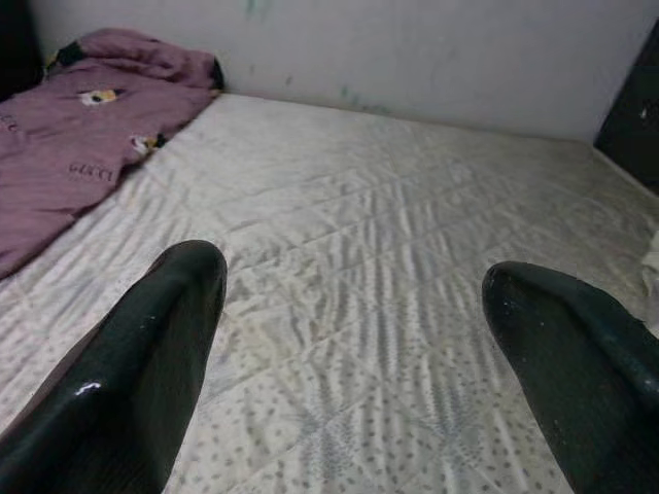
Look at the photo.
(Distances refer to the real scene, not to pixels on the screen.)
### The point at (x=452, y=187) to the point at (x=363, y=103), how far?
Straight-line distance, the point at (x=452, y=187) to the point at (x=363, y=103): 0.497 m.

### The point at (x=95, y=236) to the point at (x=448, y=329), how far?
Straight-line distance, the point at (x=95, y=236) to the point at (x=448, y=329): 0.554 m.

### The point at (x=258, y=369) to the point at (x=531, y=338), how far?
Straight-line distance, the point at (x=258, y=369) to the point at (x=531, y=338): 0.441 m.

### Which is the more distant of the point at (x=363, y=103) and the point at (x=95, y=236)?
Given the point at (x=363, y=103) and the point at (x=95, y=236), the farther one from the lens is the point at (x=363, y=103).

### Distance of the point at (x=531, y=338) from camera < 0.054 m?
no

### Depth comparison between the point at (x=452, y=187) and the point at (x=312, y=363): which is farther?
Ranking the point at (x=452, y=187) and the point at (x=312, y=363) by depth, the farther comes out as the point at (x=452, y=187).

